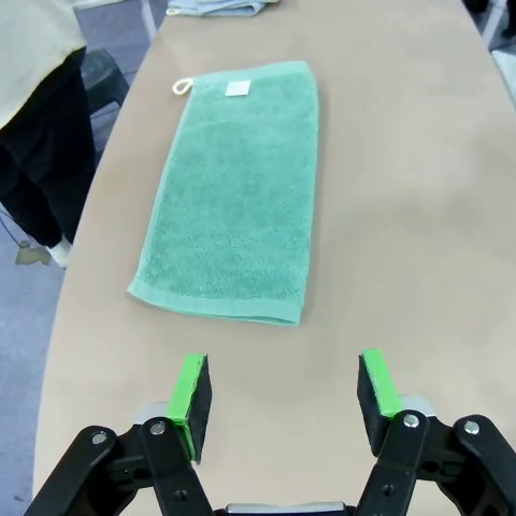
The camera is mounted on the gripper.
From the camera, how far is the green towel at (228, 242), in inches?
I'd estimate 15.9 in.
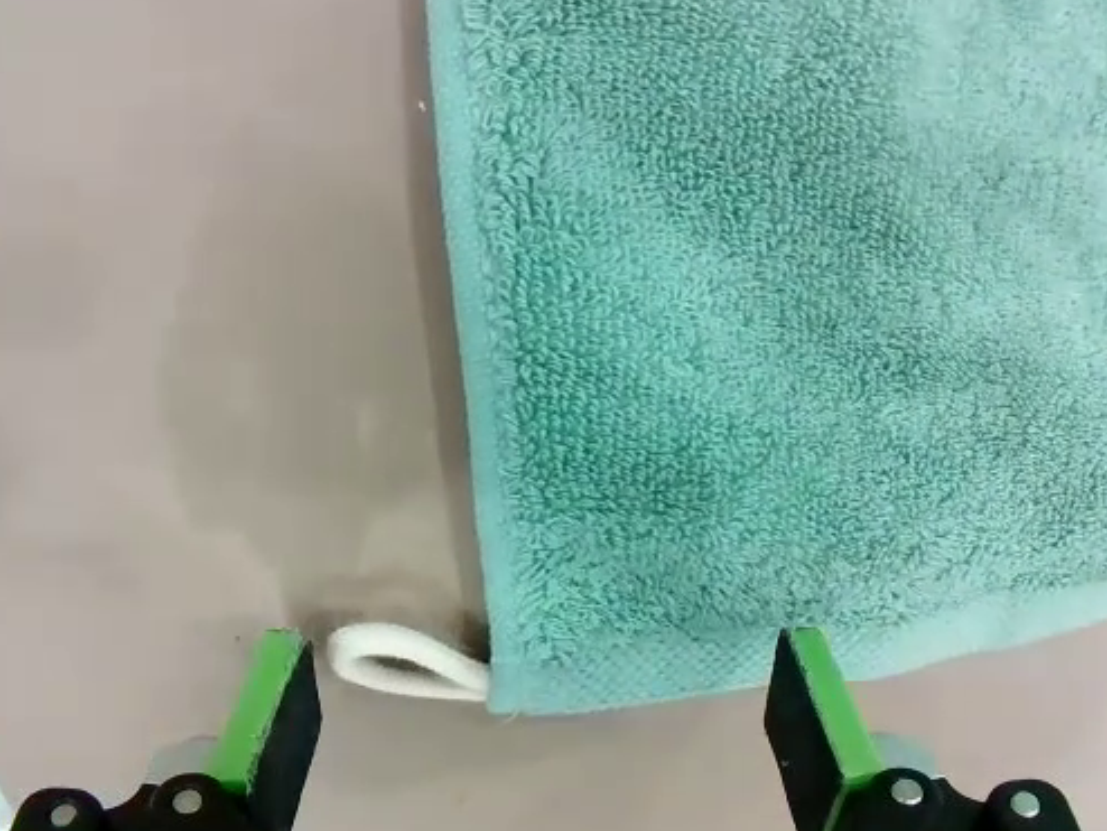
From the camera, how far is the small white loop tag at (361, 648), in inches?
I'd estimate 5.7 in.
